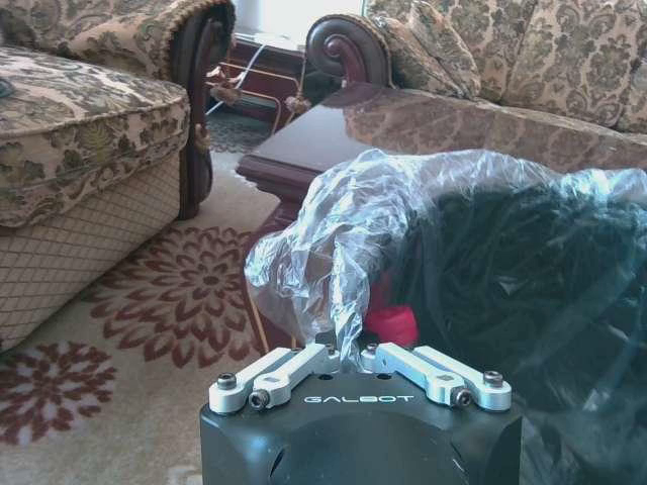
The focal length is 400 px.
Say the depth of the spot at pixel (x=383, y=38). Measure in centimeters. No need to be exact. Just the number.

143

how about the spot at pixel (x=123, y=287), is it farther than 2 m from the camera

no

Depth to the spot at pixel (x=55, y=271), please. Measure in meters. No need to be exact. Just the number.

0.75

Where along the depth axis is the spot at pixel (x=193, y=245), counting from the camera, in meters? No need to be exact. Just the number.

1.17

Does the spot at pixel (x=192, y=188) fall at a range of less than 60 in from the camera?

yes

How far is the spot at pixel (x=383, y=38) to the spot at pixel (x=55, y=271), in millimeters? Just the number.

1279

